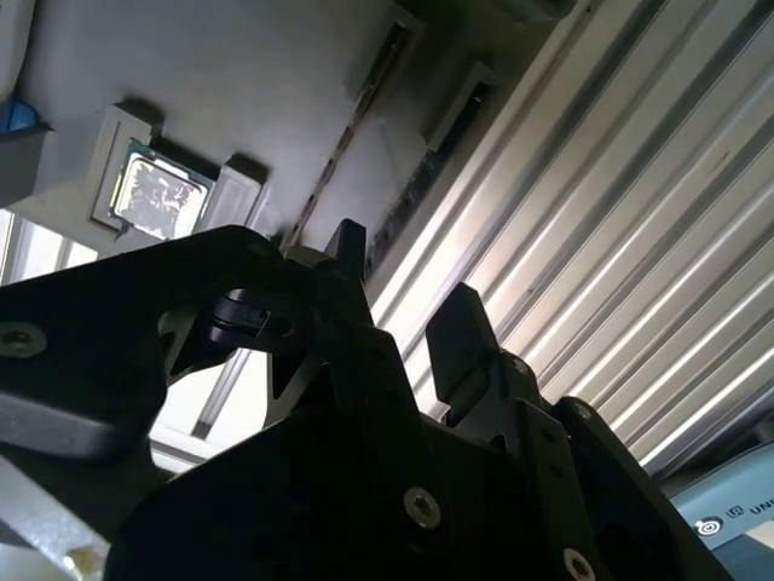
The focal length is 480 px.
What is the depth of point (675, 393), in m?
0.281
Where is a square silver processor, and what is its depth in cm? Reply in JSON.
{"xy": [157, 199], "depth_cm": 20.0}
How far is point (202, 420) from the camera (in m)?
0.287
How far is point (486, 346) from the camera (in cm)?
12.6
